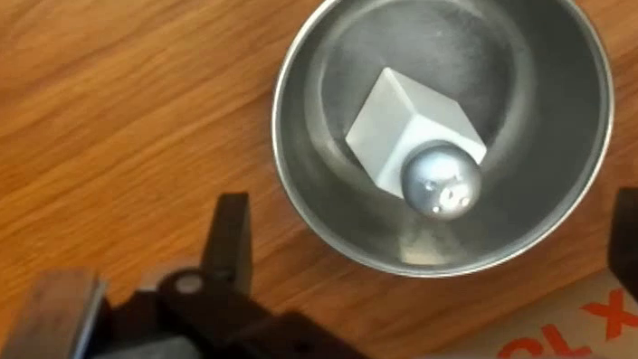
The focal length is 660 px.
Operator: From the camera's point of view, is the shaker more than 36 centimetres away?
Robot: no
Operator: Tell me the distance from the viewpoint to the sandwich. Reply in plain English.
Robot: The camera can't see the sandwich from here.
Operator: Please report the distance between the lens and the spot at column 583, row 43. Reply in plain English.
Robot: Roughly 21.8 centimetres from the viewpoint.
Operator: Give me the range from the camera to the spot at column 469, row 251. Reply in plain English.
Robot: The camera is 25.3 centimetres from the spot at column 469, row 251.
